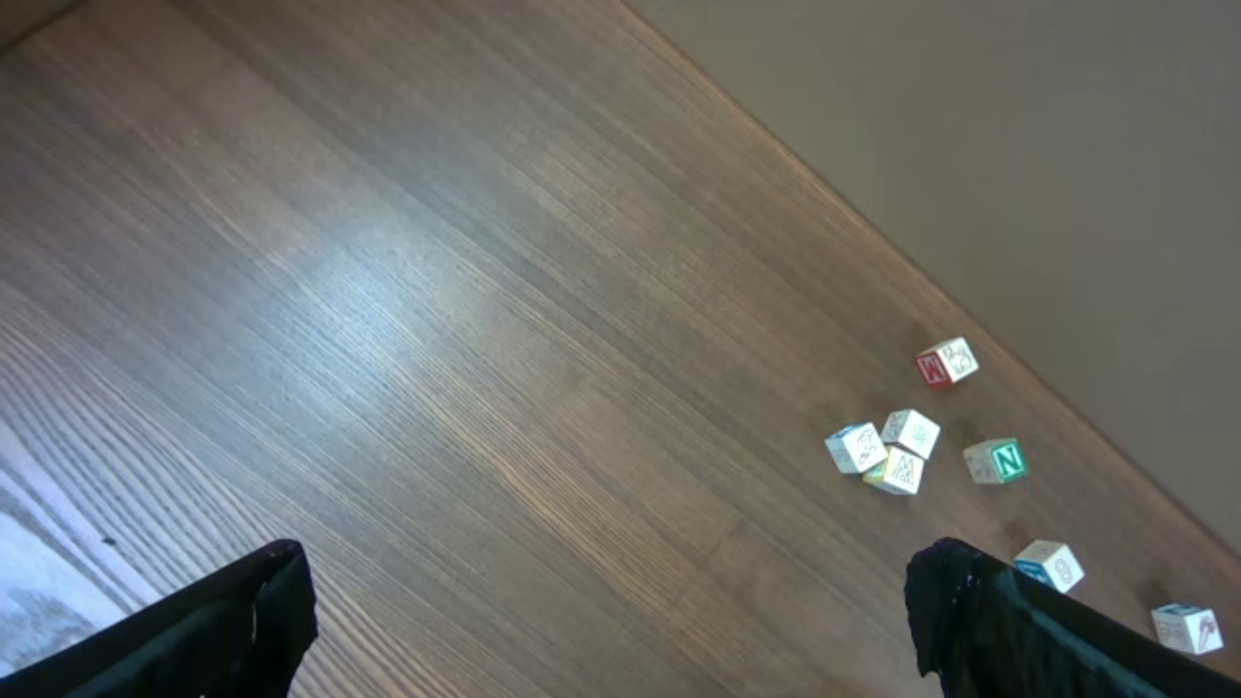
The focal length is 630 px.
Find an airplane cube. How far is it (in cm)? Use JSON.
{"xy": [912, 429], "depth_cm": 50.2}
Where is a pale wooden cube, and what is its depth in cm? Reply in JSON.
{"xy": [1044, 561], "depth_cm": 50.5}
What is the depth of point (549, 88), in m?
0.54
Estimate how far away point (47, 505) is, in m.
0.40
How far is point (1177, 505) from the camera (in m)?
0.58
